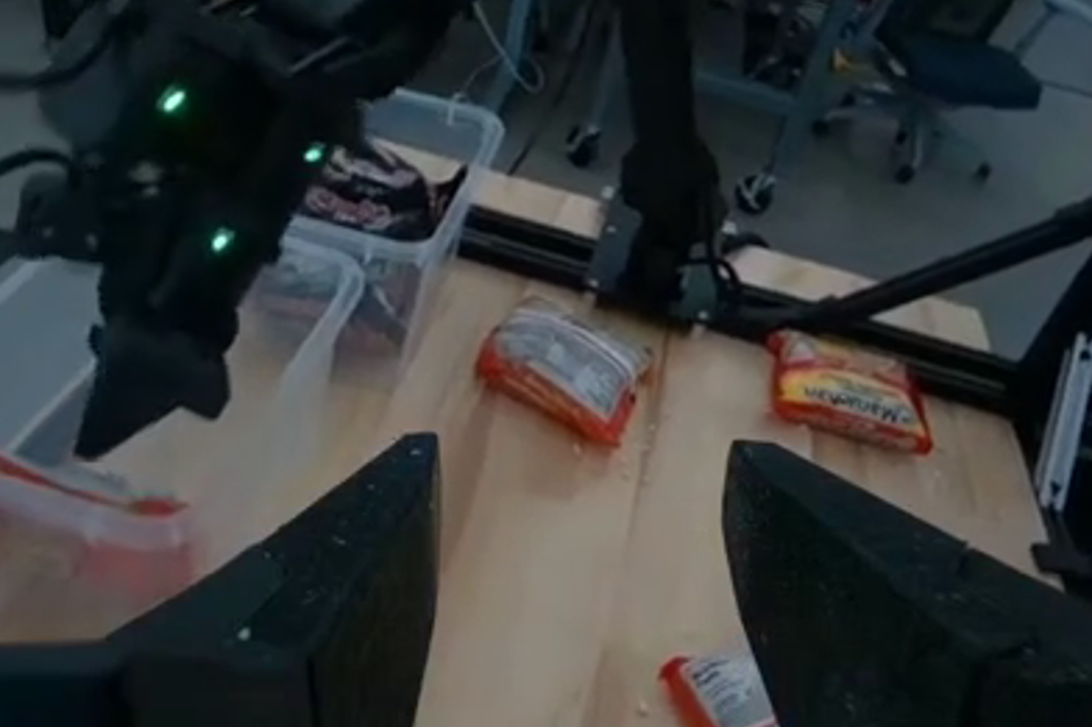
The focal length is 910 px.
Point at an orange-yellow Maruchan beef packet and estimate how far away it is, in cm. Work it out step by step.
Position in the image: (845, 388)
Edges: (773, 370), (923, 413)
Span in the image = sqrt((923 - 773)^2 + (413 - 370)^2) = 156 px
Real span ≈ 12.8 cm
Depth = focal length * real span / span in the image = 910 * 12.8 / 156 = 74.7 cm
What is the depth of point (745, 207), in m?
3.030
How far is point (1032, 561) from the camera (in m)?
0.703
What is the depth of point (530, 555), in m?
0.618
